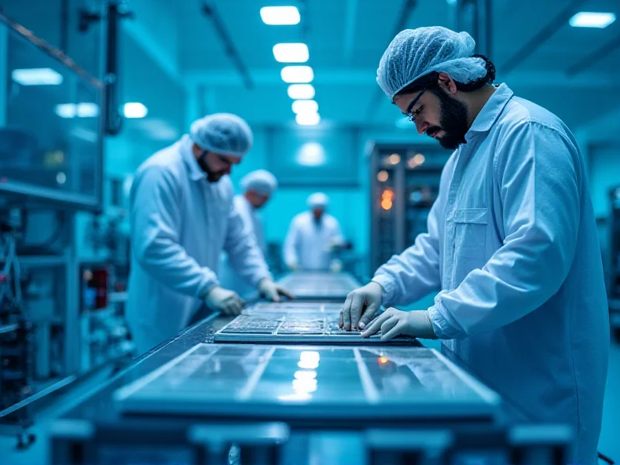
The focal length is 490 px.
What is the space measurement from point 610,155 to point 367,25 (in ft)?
20.2

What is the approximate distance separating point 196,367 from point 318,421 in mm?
263

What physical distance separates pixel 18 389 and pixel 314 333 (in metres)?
2.32

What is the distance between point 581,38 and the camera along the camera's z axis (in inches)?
211

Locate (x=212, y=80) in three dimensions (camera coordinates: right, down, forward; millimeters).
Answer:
(-1353, -2111, 6818)

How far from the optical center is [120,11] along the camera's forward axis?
2864 mm

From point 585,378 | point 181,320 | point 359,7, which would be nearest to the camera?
point 585,378

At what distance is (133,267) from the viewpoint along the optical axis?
2.05 meters

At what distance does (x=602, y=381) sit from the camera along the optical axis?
102cm

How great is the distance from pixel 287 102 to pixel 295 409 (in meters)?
7.30

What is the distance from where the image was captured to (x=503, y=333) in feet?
3.51

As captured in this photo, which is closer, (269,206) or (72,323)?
(72,323)

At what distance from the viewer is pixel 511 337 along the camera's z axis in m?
1.06

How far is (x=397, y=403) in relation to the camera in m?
0.57

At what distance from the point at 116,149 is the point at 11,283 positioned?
12.0 feet

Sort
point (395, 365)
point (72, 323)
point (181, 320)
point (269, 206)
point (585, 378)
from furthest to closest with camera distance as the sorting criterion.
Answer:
point (269, 206)
point (72, 323)
point (181, 320)
point (585, 378)
point (395, 365)

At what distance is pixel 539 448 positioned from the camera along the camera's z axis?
1.80 ft

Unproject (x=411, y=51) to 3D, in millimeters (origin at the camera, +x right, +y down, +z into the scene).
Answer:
(227, -405, 1097)

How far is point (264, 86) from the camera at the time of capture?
6.91 m

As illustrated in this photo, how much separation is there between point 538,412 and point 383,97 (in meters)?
6.54

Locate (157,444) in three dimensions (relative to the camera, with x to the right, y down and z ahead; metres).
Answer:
(-0.17, 0.24, 0.56)

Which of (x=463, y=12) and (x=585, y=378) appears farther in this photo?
(x=463, y=12)

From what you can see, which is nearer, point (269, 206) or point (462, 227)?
point (462, 227)
